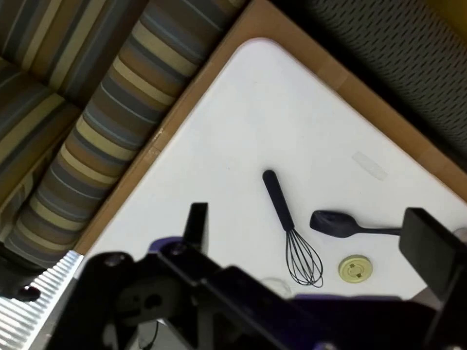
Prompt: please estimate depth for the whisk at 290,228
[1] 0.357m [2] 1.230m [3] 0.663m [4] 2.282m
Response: 3

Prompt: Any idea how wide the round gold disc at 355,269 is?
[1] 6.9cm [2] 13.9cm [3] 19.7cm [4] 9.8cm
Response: 1

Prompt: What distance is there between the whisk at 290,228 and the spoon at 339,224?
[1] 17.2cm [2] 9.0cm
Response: 2

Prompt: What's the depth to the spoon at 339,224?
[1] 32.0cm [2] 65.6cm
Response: 2

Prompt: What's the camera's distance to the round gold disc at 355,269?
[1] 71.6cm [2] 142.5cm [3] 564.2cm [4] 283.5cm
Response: 1

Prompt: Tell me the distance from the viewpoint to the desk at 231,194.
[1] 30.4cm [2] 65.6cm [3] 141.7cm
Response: 2

